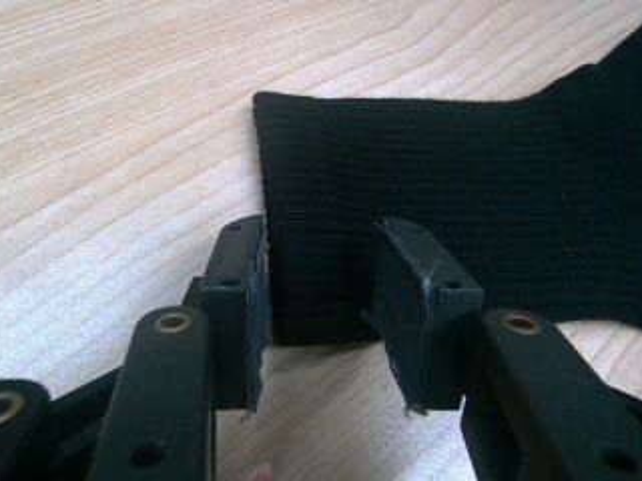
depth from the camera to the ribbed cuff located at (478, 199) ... 0.12 meters
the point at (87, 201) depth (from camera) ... 0.11 meters
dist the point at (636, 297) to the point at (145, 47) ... 0.17 meters
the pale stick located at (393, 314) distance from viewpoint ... Not found
